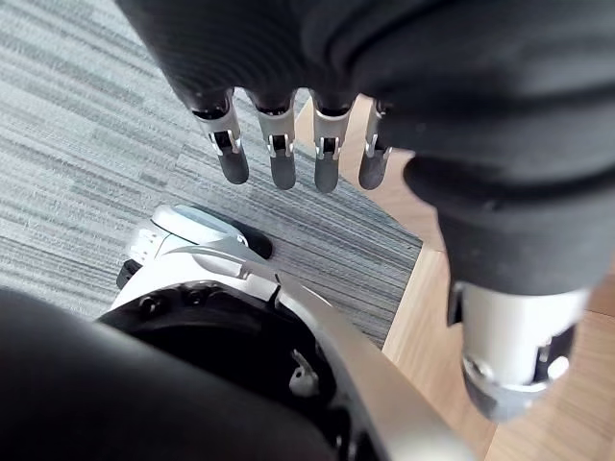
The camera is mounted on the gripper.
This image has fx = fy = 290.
1. Range to the carpet at (87,144)? Give it in inches.
Its depth is about 20.6 inches.
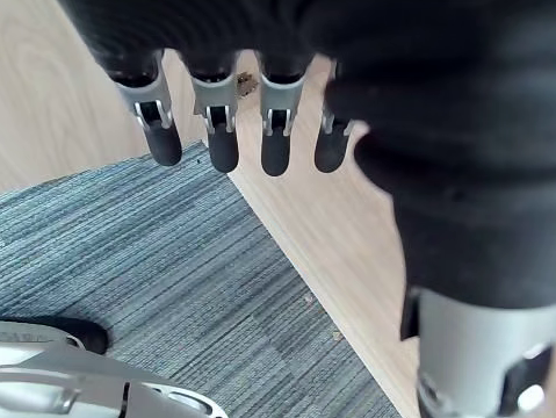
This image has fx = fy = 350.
2. Range to the carpet at (171,279)? Give it in inches.
Its depth is about 22.4 inches.
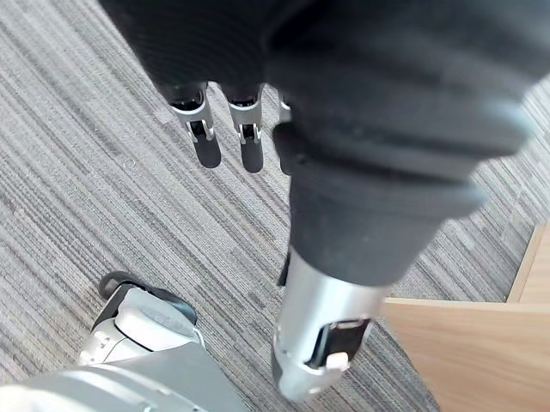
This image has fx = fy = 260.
3. Range to the surface at (38,305)? Give it in inches.
Its depth is about 17.6 inches.
